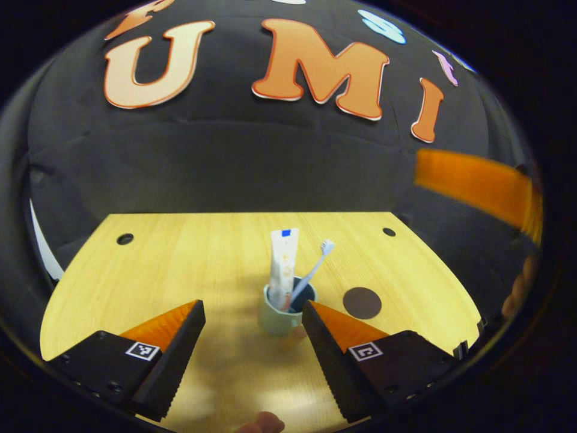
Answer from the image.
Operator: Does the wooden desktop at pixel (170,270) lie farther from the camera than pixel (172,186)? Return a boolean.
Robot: False
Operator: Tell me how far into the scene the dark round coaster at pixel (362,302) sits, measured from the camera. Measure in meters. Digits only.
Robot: 0.366
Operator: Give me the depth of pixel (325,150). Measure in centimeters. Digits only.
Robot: 51.0
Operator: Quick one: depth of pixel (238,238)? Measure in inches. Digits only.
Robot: 19.5
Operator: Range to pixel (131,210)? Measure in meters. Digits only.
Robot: 0.459
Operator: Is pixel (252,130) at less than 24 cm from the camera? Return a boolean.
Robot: False
